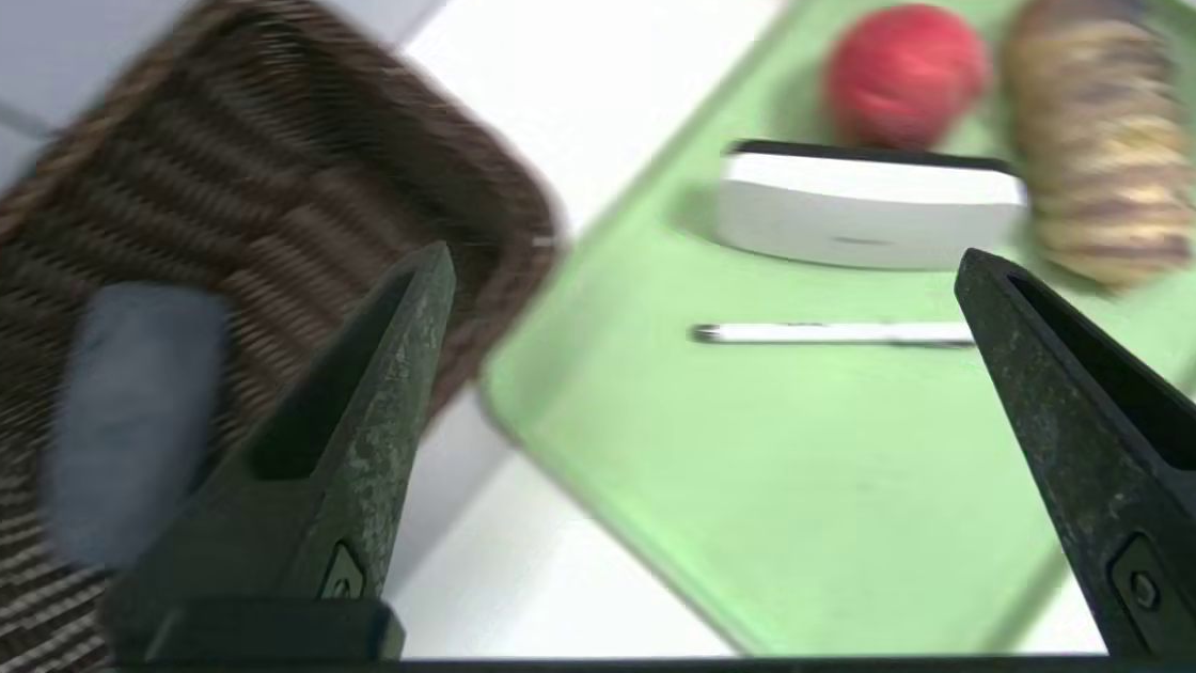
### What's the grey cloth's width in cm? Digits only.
6.4

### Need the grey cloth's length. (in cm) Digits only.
12.2

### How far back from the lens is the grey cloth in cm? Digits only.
29.7

